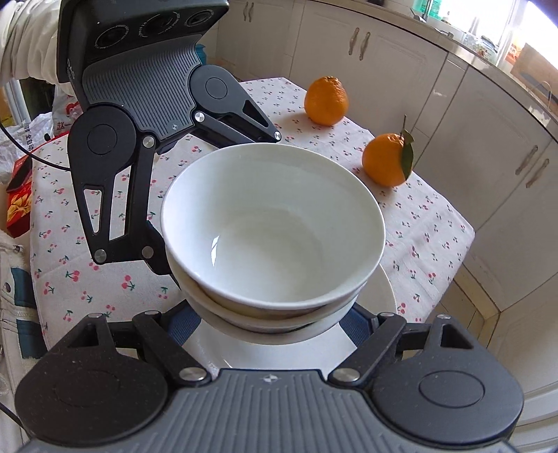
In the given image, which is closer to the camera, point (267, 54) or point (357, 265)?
point (357, 265)

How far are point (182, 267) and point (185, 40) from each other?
14.2 centimetres

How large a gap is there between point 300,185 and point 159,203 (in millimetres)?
203

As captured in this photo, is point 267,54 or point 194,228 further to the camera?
point 267,54

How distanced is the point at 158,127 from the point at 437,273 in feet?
1.16

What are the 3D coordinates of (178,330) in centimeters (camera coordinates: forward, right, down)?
(10.5, -4.1, 4.0)

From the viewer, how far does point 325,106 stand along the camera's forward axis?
40.6 centimetres

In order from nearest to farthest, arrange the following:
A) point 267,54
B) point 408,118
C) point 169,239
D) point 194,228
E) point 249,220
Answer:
point 169,239
point 194,228
point 249,220
point 408,118
point 267,54

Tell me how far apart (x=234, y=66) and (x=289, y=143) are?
1633 mm

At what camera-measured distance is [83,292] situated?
209 mm

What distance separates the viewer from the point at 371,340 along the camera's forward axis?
0.07m

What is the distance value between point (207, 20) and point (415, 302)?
0.33 meters

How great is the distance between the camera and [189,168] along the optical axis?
122mm

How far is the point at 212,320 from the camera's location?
3.95 inches

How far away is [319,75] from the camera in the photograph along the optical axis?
1.09 meters

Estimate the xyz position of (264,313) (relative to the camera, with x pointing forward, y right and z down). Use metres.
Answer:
(0.089, -0.002, 0.026)

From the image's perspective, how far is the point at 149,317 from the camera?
0.09 m

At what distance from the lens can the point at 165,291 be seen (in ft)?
0.76

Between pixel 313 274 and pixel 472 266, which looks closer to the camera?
pixel 313 274

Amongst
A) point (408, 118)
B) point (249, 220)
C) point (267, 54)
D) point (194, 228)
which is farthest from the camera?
point (267, 54)

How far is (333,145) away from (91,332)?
1.394 ft

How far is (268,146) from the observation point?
0.472 ft

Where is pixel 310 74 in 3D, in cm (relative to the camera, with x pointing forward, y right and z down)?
(113.1, 20.7, -84.9)
